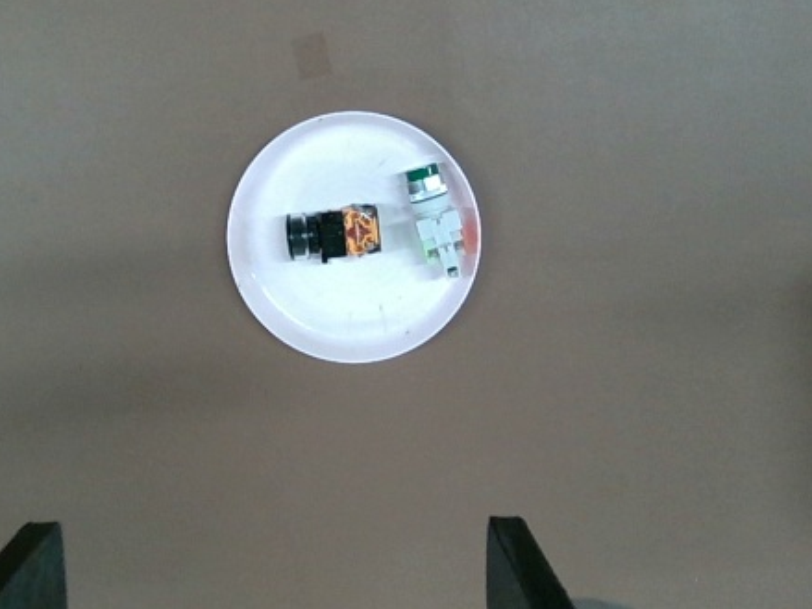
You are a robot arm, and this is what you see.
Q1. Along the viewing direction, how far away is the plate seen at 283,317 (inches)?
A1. roughly 21.5 inches

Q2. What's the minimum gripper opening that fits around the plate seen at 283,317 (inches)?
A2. roughly 7.3 inches

